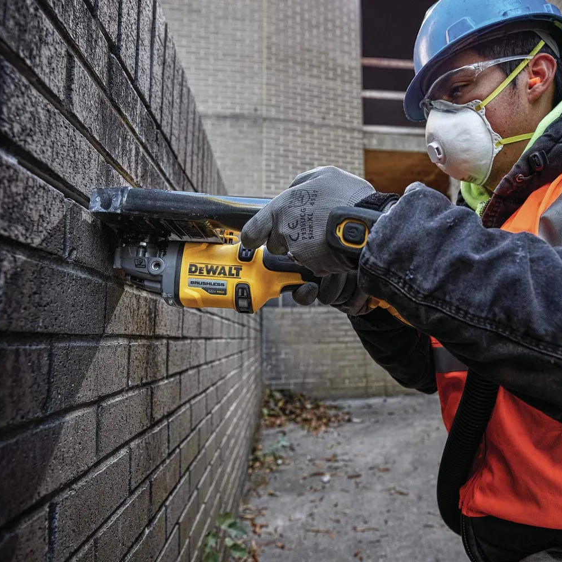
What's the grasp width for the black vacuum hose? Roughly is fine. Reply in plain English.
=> The black vacuum hose measures 4 centimetres across.
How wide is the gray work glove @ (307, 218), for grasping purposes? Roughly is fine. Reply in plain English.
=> The real width of the gray work glove @ (307, 218) is roughly 12 centimetres.
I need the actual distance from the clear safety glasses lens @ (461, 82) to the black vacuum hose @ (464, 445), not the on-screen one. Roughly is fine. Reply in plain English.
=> The clear safety glasses lens @ (461, 82) and the black vacuum hose @ (464, 445) sit about 52 centimetres from each other.
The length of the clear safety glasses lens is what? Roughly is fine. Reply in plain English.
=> At its longest, the clear safety glasses lens measures roughly 18 centimetres.
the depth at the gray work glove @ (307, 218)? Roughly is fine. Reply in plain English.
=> The depth at the gray work glove @ (307, 218) is 54 centimetres.
